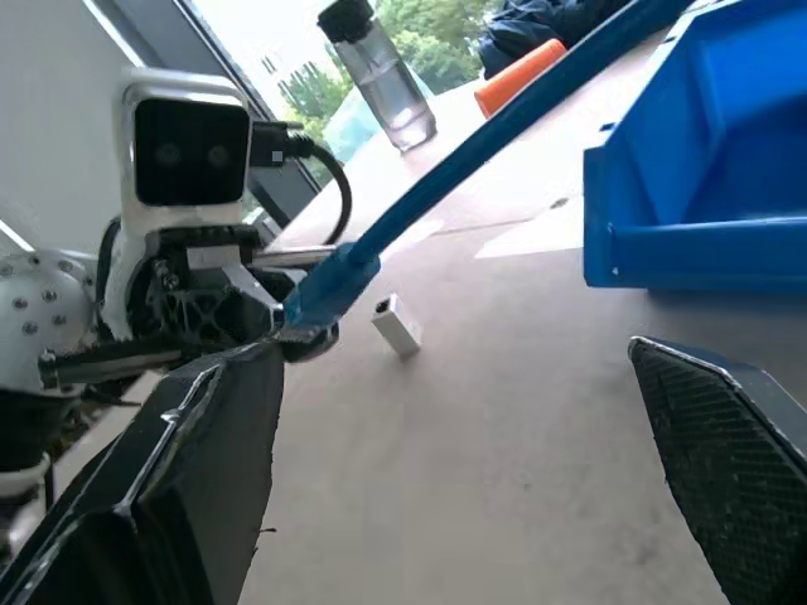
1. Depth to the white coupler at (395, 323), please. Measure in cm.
I'd say 31.8cm.
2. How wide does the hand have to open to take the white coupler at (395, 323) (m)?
0.023m wide.
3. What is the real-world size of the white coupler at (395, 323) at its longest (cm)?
It measures roughly 4.1cm.
